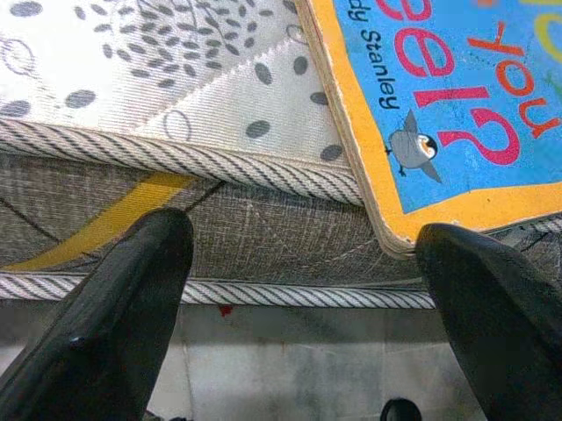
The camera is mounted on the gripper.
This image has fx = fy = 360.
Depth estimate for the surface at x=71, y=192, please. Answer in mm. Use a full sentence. The z-distance from the camera to the surface at x=71, y=192 is 103 mm.
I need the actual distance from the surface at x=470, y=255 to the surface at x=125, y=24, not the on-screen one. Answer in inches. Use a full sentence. Measured in 3D, the distance from the surface at x=470, y=255 to the surface at x=125, y=24 is 5 in.
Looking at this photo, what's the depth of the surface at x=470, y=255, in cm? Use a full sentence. In camera coordinates, the surface at x=470, y=255 has a depth of 8 cm.
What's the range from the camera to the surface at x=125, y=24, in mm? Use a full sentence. The distance between the lens and the surface at x=125, y=24 is 111 mm.
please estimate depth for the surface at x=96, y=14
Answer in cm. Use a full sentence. In this image, the depth of the surface at x=96, y=14 is roughly 11 cm.
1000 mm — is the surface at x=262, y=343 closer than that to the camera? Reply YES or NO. YES
